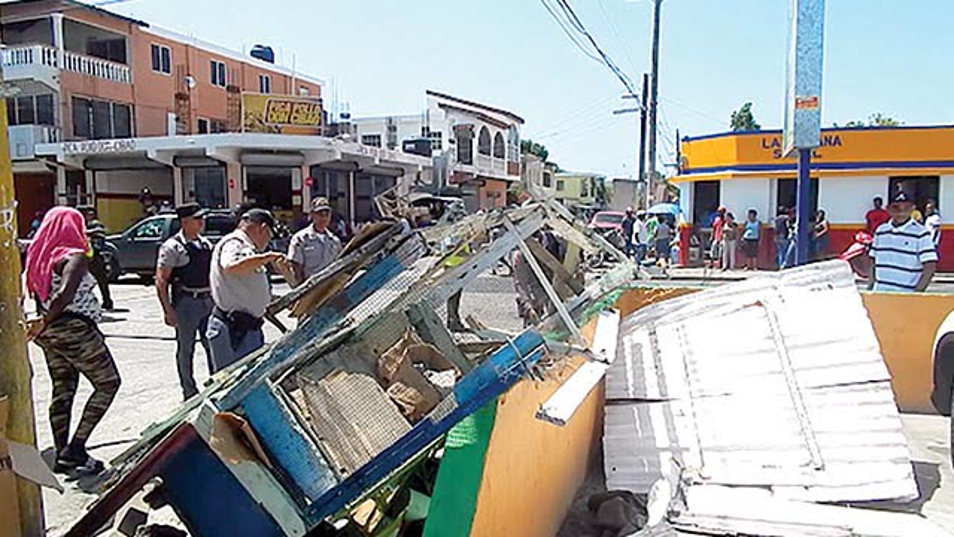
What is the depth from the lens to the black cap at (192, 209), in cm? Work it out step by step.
Edge pixels: (176, 213), (205, 210)
Physical span across the view ≈ 21.4 cm
Span in pixels = √((205 - 176)² + (213 - 210)²) = 29 px
Focal length ≈ 730 px
Depth = focal length · physical span / span in pixels = 730 · 21.4 / 29 = 538.7 cm
